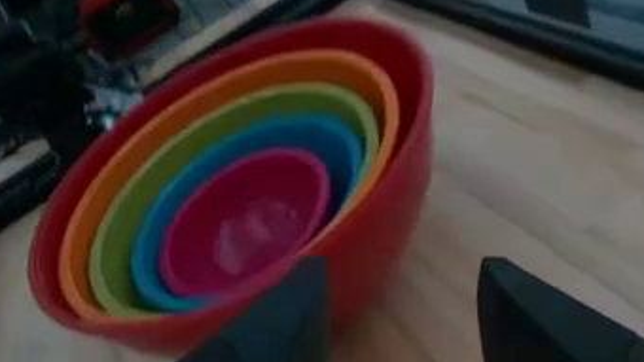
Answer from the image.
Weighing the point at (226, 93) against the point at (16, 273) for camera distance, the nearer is the point at (226, 93).
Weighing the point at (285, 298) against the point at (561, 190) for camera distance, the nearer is the point at (285, 298).
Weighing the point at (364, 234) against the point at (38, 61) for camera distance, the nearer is the point at (364, 234).
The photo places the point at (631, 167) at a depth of 35.9 centimetres.
